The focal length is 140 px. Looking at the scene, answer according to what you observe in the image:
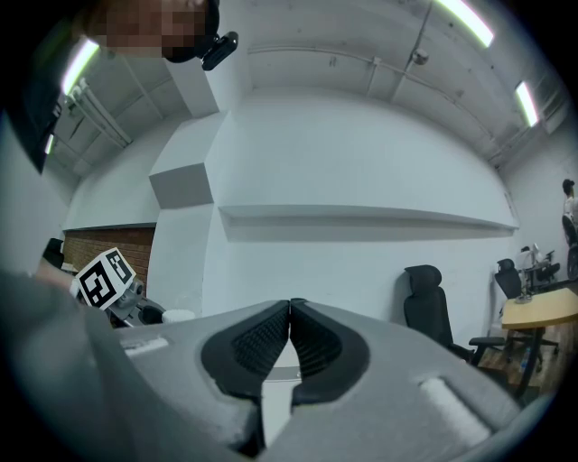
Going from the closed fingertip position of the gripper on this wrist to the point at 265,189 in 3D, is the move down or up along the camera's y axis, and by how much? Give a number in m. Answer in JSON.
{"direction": "up", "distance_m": 0.268}

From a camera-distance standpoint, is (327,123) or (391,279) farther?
(327,123)

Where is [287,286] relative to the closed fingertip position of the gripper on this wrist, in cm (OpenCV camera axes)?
(-0.7, 24.2, 58.4)

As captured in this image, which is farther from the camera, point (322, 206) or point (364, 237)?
point (364, 237)

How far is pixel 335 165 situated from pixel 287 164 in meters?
0.28

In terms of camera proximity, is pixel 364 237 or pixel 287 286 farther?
pixel 364 237

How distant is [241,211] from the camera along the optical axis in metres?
0.72

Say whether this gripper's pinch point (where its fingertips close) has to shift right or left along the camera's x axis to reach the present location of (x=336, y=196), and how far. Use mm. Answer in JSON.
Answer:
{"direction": "right", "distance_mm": 242}

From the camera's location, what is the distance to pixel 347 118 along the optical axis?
0.90 meters

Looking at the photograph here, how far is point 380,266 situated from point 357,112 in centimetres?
134.1

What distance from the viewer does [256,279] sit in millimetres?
703

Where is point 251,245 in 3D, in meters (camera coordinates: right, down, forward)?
(-0.221, 0.086, 0.757)

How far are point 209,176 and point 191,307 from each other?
614 millimetres

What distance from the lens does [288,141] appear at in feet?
2.56

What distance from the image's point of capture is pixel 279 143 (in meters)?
0.77

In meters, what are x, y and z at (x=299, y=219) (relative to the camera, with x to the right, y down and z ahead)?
(0.055, -0.067, 0.802)

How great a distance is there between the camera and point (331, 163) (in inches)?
28.47

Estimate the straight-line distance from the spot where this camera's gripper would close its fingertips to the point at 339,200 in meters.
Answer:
0.64

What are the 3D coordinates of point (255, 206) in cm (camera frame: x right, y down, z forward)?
(-17.7, -12.5, 66.8)

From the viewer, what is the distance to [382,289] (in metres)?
0.67

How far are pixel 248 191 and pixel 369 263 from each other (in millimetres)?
786

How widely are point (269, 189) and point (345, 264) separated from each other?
57.8 cm

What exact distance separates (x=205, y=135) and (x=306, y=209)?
71.3 cm

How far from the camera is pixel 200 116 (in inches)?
27.01

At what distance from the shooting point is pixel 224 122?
0.65m
